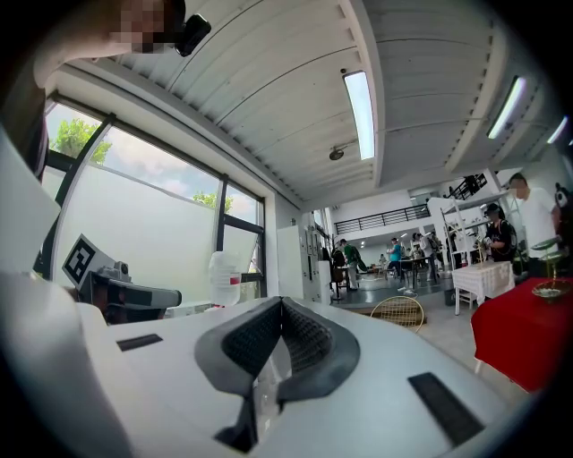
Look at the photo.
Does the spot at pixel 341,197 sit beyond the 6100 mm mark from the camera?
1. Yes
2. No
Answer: 2
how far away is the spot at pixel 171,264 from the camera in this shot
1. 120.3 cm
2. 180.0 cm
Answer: 1
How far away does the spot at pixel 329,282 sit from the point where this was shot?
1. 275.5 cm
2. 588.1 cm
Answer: 1
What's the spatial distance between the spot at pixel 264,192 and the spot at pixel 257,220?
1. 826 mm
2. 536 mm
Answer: 2
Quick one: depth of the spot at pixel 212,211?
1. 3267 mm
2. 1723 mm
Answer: 2
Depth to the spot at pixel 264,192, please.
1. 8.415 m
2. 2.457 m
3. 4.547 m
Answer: 2
